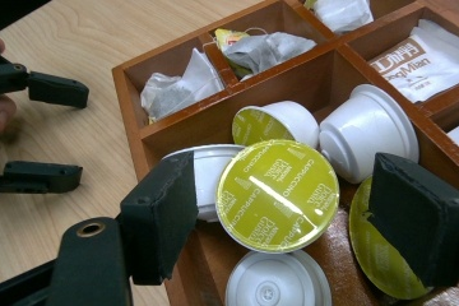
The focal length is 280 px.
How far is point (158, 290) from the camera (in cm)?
15.4
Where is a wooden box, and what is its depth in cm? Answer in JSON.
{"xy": [314, 79], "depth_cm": 16.8}
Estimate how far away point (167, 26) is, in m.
0.286
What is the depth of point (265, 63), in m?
0.167
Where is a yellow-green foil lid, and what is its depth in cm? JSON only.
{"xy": [277, 194], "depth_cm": 11.7}
